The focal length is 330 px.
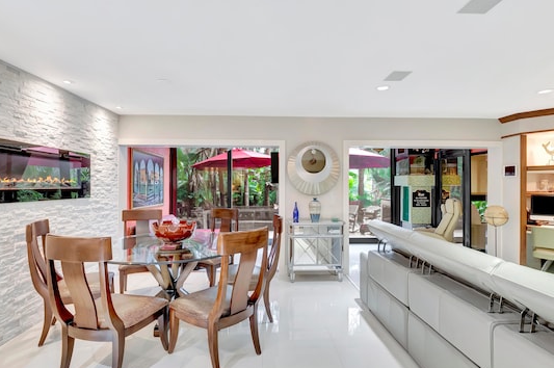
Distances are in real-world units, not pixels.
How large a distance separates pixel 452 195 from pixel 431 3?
5350 mm

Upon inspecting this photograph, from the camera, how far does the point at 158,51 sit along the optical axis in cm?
252

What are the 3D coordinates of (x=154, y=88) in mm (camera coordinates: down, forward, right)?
(-985, 3467, -1270)

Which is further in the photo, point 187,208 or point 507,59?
point 187,208

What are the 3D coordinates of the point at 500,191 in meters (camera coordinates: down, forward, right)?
(0.12, 4.96, 3.35)

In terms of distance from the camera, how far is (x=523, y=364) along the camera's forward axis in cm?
136

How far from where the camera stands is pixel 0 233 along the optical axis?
8.77ft

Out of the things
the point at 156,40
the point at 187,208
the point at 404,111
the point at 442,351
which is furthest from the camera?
the point at 187,208

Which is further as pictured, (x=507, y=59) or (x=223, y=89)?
(x=223, y=89)

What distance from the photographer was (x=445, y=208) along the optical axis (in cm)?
464

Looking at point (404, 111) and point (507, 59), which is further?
point (404, 111)

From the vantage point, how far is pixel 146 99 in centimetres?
387

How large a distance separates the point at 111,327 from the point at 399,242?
2119 mm

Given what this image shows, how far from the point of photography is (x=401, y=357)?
95.9 inches

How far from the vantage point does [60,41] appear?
236 centimetres

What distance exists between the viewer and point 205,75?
3.05 metres

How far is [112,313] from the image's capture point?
2.01 metres

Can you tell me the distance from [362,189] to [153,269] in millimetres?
5753

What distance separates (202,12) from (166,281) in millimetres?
2115

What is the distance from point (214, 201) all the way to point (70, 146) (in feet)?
11.0

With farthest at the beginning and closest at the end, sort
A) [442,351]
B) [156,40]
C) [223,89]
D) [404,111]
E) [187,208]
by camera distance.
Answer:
[187,208]
[404,111]
[223,89]
[156,40]
[442,351]

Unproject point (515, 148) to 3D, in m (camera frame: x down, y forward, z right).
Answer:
(-0.52, 4.77, 3.43)

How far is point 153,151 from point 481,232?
20.2 feet
